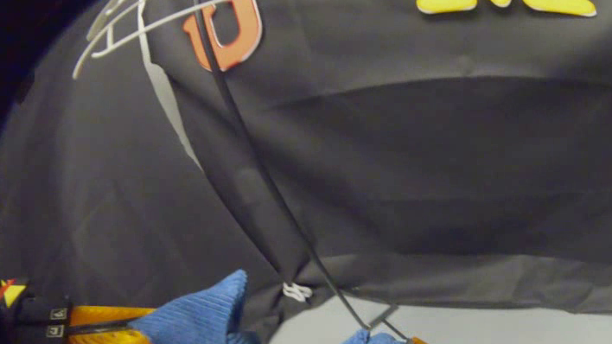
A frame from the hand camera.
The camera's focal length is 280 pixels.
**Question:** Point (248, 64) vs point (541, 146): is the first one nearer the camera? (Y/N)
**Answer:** N

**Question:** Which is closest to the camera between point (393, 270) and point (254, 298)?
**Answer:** point (393, 270)

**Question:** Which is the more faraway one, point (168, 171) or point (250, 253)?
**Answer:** point (250, 253)

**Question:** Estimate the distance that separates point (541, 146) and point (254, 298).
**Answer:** about 117.6 centimetres

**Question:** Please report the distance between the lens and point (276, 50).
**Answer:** about 59.3 centimetres

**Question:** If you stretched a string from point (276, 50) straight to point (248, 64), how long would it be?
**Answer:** about 8.9 centimetres

